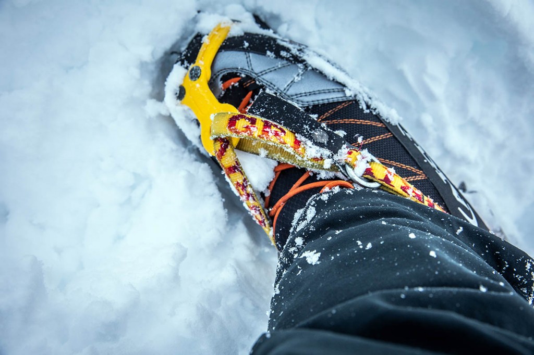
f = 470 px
Find the distance between pixel (310, 0) and the metal ring buckle @ (361, 178). 16.1 centimeters
Is pixel (330, 81) less than 16 centimeters out from the lens? No
Who's farther from the camera here, the metal ring buckle or pixel (310, 0)? Pixel (310, 0)
How far does pixel (525, 147) lie from the point of view of this shot? 37.6 centimeters
I'd like the distance from the camera to pixel (516, 194). 38.2 centimeters
What's the as-the-crow-flies distance from pixel (330, 81) to pixel (525, 147)? 16.8 centimeters
